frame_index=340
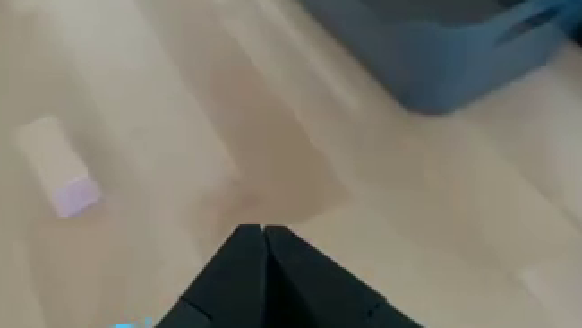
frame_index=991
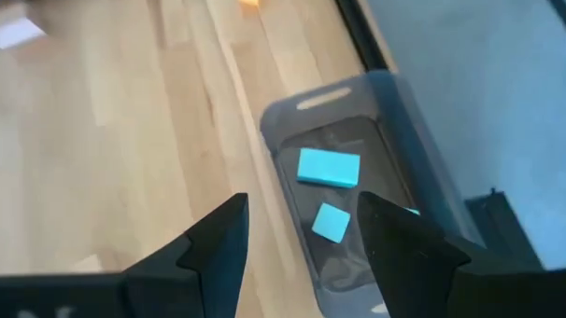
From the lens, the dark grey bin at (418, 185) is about thirty-two centimetres away.
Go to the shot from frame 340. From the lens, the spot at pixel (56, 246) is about thirty-three centimetres away.
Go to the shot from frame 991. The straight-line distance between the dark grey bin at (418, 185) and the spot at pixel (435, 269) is twenty-eight centimetres.
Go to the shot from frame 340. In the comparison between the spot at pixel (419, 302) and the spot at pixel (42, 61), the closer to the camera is the spot at pixel (419, 302).
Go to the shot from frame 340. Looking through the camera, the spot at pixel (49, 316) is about thirty-one centimetres away.
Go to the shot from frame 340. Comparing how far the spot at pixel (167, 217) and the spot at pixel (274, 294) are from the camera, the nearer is the spot at pixel (274, 294).
